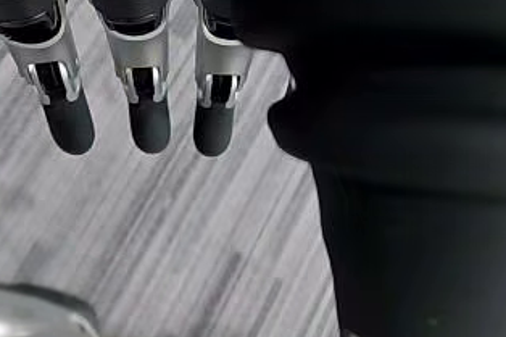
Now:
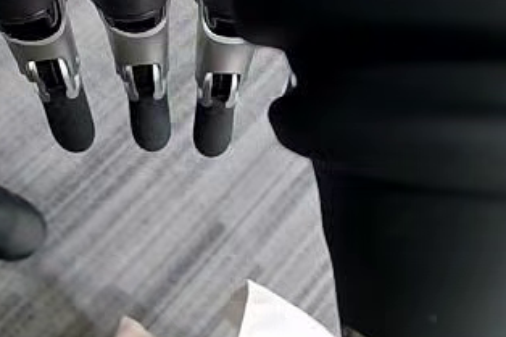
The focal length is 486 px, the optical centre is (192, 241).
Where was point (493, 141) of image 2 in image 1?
on the gripper
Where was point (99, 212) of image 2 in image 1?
[130, 272]
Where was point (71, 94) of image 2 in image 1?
on the gripper
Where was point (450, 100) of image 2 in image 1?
on the gripper
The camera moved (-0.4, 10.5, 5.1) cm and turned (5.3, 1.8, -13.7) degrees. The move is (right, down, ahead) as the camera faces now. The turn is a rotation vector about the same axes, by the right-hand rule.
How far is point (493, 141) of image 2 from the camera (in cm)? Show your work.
In image 1: it moves with the camera, so can't triangulate
Depth by eye ≈ 5.2 cm
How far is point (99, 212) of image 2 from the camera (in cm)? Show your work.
In image 1: (130, 272)
Lens distortion: small
With the camera's turn undone = (130, 272) rotated by (-5.3, -1.8, 13.7) degrees = (103, 300)
Parallax in y = 300 - 212 = 88 px
Pixels from centre = 300 - 241 = 59 px
Depth = (focal length × move down - pixels from centre × move ahead) / parallax = (486 × 10.5 - 59 × 5.1) / 88 = (5103 - 300.9) / 88 = 4802.1 / 88 = 54.6 cm
